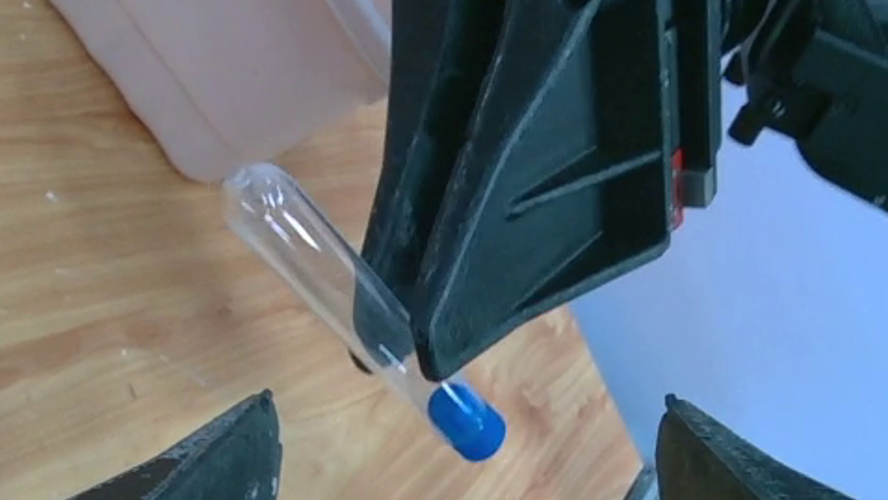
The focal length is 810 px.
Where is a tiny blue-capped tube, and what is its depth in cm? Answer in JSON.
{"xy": [279, 222], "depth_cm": 12.4}
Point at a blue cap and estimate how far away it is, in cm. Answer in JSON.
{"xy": [465, 417], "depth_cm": 16.5}
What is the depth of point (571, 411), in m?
0.679
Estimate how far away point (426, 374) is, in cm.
15.4
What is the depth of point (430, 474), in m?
0.479
